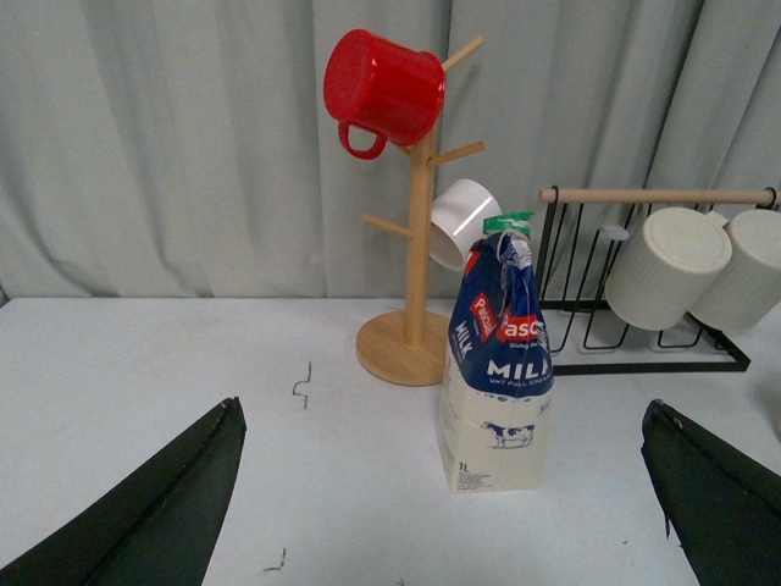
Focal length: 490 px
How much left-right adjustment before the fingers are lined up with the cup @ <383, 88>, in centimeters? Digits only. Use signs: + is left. 1.3
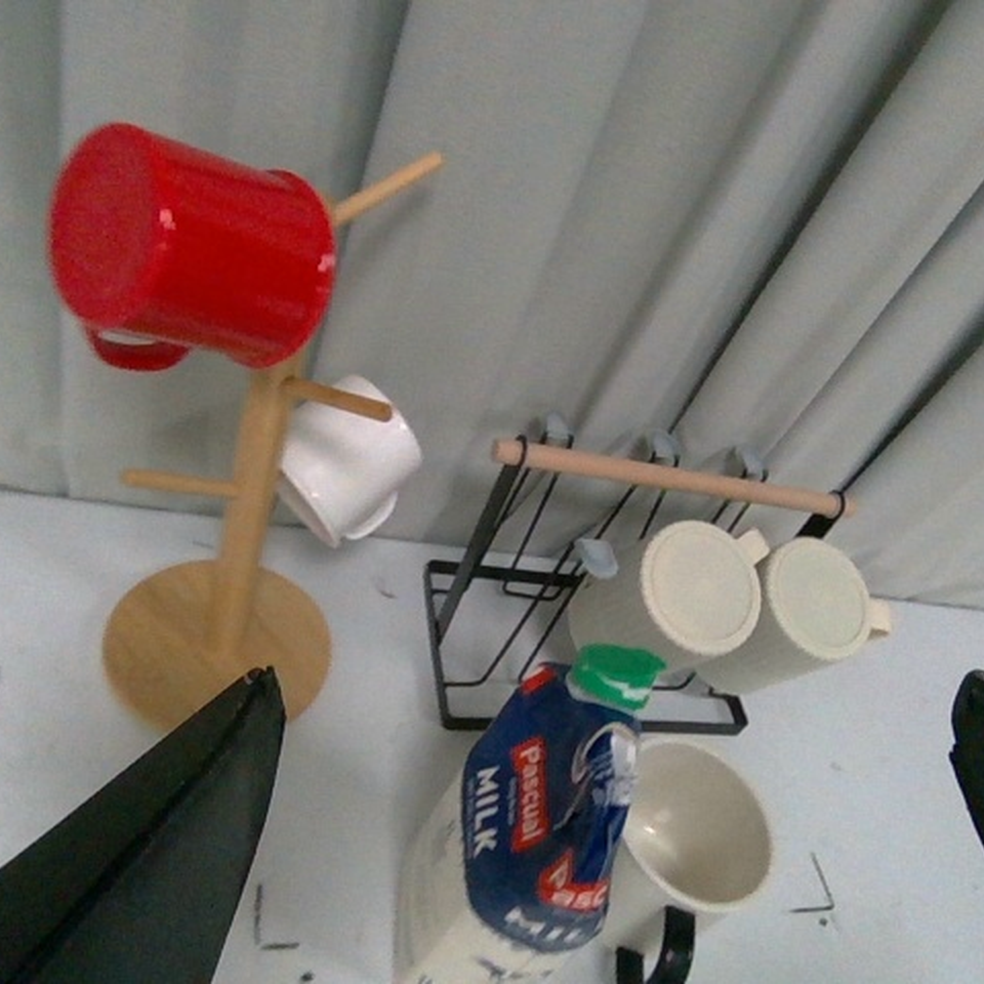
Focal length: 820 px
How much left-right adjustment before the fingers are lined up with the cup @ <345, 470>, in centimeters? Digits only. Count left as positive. 10.0
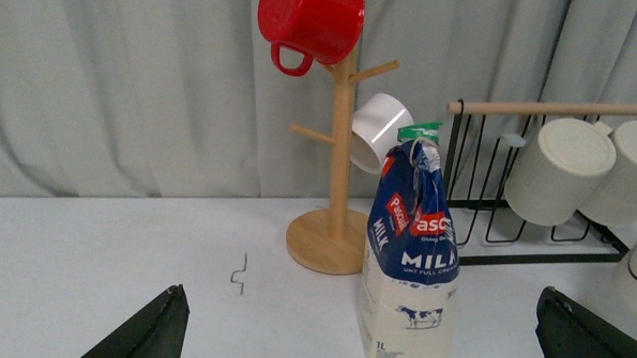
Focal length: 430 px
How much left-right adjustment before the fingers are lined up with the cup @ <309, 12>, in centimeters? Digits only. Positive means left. 1.3
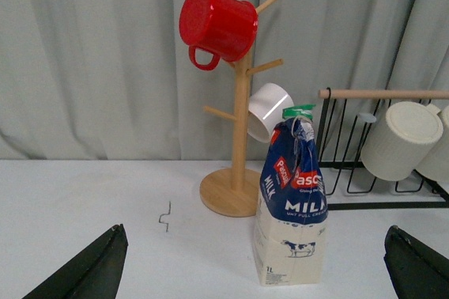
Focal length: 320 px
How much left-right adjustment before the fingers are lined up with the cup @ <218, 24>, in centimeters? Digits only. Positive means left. 1.1
